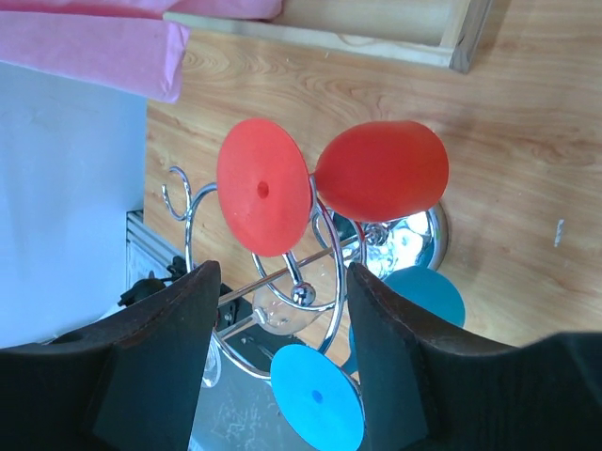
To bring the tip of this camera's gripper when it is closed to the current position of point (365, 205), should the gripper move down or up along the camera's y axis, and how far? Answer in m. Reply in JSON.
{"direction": "up", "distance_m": 0.032}

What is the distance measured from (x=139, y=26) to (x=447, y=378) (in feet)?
1.259

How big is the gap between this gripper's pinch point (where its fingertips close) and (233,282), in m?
0.531

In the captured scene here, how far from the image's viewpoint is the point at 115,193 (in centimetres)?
83.4

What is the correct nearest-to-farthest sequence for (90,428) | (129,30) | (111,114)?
(90,428) → (129,30) → (111,114)

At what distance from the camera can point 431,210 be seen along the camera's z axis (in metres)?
0.388

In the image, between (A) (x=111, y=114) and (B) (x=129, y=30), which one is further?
(A) (x=111, y=114)

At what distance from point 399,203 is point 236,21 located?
35.2 centimetres

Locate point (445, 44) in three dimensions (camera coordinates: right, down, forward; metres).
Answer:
(0.129, -0.156, 0.318)

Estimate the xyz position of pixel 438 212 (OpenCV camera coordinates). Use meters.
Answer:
(0.151, -0.011, 0.392)

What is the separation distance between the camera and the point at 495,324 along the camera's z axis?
0.385 meters

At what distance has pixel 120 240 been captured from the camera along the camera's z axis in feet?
2.932

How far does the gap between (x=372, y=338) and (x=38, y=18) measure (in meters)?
0.342

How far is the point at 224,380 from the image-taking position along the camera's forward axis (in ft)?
2.417

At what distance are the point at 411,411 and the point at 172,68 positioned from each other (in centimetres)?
39.1

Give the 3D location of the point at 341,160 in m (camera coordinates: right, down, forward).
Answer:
(0.029, -0.041, 0.241)

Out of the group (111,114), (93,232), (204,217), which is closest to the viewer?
(204,217)

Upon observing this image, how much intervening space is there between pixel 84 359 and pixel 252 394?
2.292 feet

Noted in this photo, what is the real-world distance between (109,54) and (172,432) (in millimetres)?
342

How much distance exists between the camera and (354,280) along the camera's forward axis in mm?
130

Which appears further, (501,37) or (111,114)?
(111,114)

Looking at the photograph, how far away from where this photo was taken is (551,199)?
333 millimetres

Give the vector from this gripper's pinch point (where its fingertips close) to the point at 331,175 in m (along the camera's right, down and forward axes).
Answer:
(0.028, -0.051, 0.089)

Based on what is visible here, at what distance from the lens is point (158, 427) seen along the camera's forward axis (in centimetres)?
8.4

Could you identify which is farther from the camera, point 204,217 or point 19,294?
point 19,294

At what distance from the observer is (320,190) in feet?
0.791

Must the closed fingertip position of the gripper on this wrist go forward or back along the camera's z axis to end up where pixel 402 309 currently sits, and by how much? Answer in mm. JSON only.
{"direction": "back", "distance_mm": 56}
